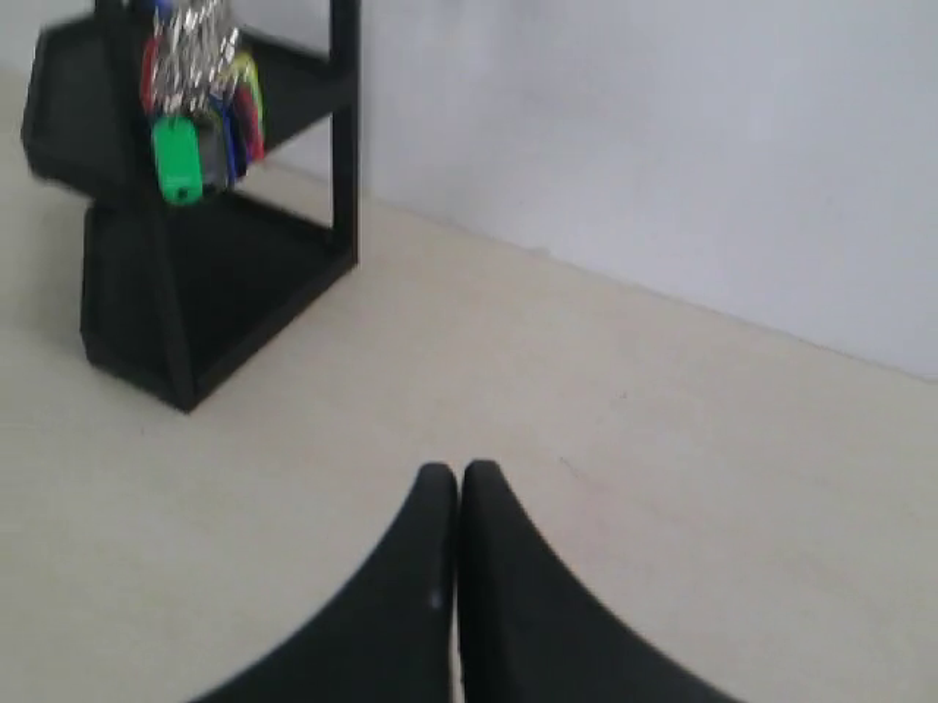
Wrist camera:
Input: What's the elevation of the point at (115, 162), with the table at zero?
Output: about 0.183 m
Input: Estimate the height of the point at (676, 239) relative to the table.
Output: about 0.066 m
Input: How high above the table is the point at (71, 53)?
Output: about 0.185 m
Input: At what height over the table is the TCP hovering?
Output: about 0.310 m
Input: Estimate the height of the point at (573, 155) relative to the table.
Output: about 0.118 m
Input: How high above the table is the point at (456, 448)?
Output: about 0.000 m
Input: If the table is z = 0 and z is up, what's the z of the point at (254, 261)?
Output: about 0.016 m
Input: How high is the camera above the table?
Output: about 0.411 m
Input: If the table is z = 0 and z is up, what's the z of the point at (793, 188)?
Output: about 0.142 m
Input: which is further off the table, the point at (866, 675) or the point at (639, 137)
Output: the point at (639, 137)
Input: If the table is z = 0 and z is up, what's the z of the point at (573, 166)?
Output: about 0.107 m
